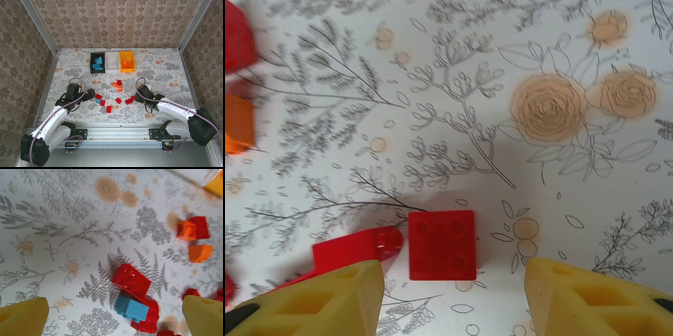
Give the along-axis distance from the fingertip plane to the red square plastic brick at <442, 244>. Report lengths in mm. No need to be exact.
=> 29 mm or so.
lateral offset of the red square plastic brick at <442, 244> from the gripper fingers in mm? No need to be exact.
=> For the red square plastic brick at <442, 244>: 5 mm to the left.
